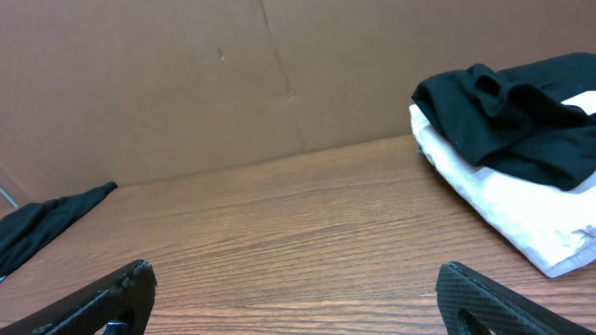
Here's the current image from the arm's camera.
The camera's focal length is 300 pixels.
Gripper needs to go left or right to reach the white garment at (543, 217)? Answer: right
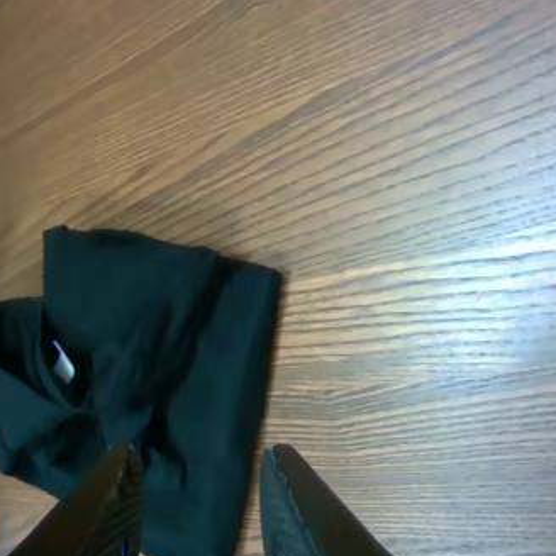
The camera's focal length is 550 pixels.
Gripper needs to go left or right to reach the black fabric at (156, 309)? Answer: left
